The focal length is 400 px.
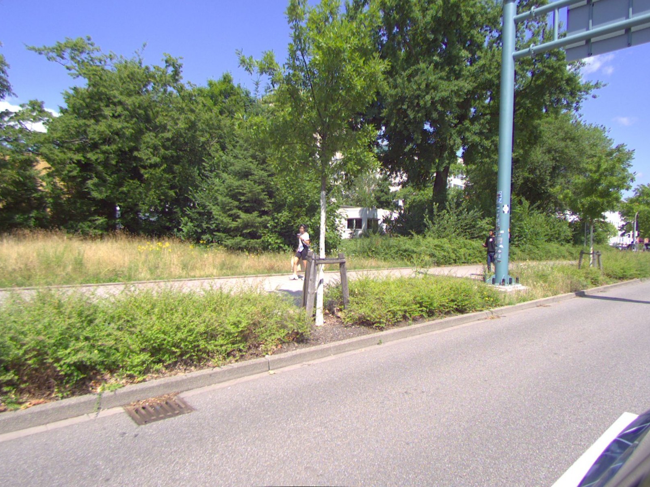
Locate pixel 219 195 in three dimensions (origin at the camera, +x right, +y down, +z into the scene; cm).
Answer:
(-458, -202, 1716)

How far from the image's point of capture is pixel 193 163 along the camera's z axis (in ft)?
71.9

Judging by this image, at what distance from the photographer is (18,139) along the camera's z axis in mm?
18714

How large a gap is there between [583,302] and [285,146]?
8.43 meters

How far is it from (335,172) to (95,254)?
841 cm

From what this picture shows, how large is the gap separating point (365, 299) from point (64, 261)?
846cm

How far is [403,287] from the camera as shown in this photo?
306 inches

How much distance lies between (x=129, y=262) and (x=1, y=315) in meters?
7.58

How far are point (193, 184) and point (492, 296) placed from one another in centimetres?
1725

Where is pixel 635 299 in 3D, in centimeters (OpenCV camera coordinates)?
(820, 143, 1115)

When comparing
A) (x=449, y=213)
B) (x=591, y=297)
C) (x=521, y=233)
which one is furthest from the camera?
(x=521, y=233)

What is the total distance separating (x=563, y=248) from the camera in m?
29.5

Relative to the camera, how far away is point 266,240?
1708cm

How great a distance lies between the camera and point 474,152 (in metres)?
23.9

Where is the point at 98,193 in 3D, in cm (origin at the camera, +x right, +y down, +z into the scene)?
(-1046, -221, 1807)

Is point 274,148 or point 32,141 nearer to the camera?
point 274,148

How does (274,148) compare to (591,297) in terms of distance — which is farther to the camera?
(591,297)

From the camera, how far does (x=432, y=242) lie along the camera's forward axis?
19.6 m

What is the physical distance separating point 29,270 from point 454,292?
9.57 metres

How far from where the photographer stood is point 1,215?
59.9 ft

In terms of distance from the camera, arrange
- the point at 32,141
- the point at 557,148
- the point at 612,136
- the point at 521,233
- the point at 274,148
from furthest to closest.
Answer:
the point at 612,136 → the point at 557,148 → the point at 521,233 → the point at 32,141 → the point at 274,148

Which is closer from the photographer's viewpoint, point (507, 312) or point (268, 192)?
point (507, 312)

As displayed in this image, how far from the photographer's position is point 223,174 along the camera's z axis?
58.3 feet
